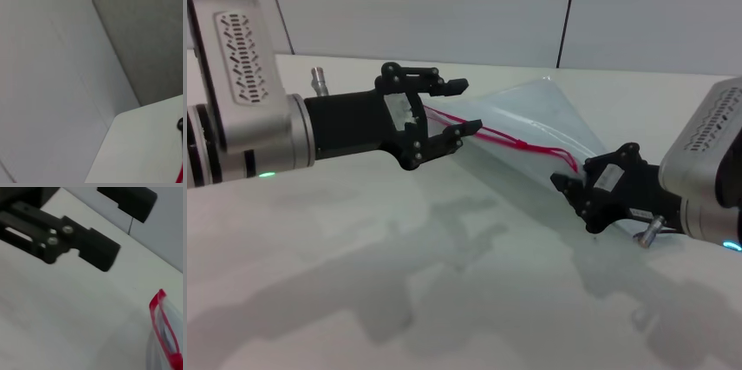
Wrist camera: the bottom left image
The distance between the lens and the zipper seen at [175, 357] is forty centimetres.
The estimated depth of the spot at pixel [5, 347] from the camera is thirty-seven centimetres.
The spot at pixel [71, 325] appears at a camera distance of forty-two centimetres.
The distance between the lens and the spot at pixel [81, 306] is forty-five centimetres.
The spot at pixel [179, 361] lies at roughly thirty-nine centimetres from the camera.
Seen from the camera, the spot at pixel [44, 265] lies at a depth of fifty-one centimetres.
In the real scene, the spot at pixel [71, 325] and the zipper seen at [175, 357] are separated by eleven centimetres, point to point.
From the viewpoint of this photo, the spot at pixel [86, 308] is forty-four centimetres away.
